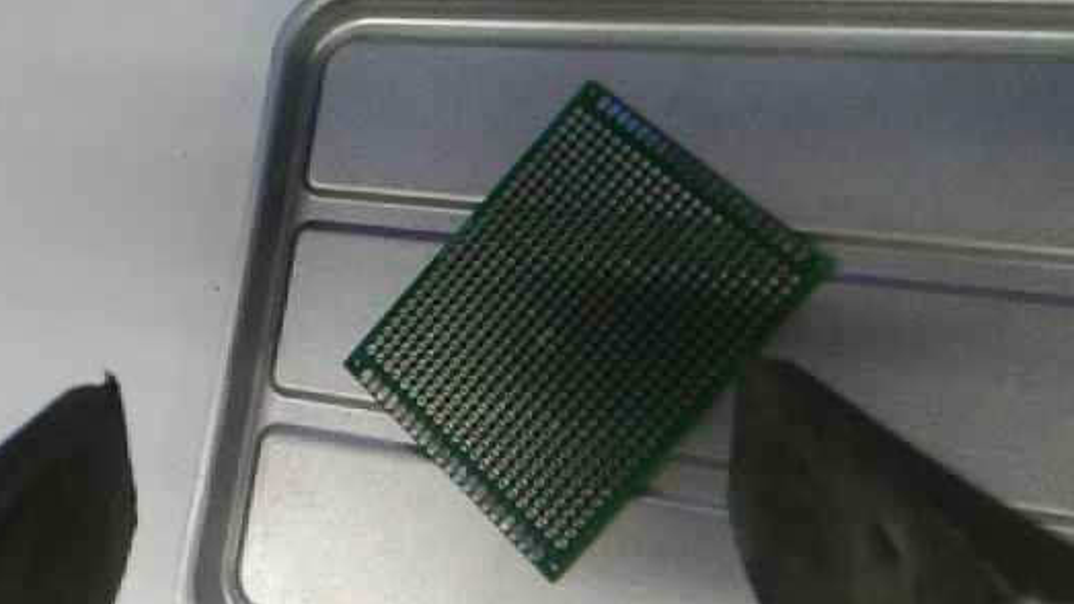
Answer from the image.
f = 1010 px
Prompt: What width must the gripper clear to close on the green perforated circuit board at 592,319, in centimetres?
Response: 8.1 centimetres

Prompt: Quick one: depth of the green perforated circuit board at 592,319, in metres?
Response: 0.204 metres

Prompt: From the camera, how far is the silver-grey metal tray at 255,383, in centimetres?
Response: 22.1 centimetres

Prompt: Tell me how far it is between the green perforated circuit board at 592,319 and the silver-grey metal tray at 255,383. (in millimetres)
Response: 75 millimetres

